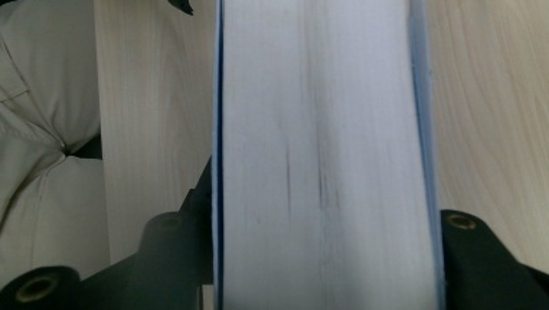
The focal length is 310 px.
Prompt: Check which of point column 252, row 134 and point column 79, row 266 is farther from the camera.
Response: point column 79, row 266

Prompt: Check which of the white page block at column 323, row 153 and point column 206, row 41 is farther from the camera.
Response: point column 206, row 41

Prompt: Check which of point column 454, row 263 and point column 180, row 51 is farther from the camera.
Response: point column 180, row 51

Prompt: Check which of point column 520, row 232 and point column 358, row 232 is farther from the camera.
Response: point column 520, row 232

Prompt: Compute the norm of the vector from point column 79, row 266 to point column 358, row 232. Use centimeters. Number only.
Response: 35.4

